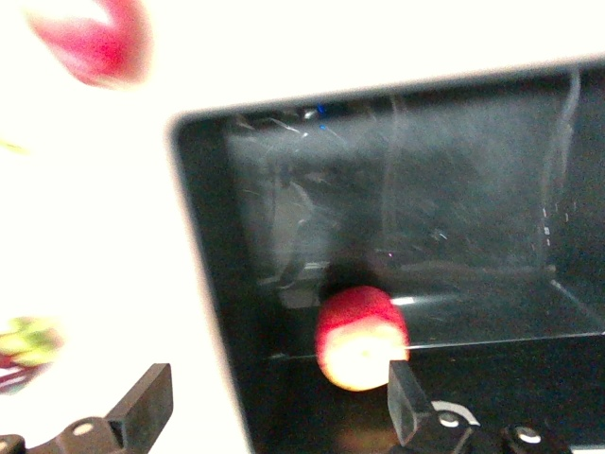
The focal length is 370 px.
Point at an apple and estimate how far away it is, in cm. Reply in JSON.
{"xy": [361, 335], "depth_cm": 26.6}
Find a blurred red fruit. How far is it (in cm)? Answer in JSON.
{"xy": [95, 38], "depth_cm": 20.9}
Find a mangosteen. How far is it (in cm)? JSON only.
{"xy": [24, 343], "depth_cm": 31.6}
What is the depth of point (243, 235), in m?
0.283
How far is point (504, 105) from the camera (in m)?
0.255
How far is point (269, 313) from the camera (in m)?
0.327
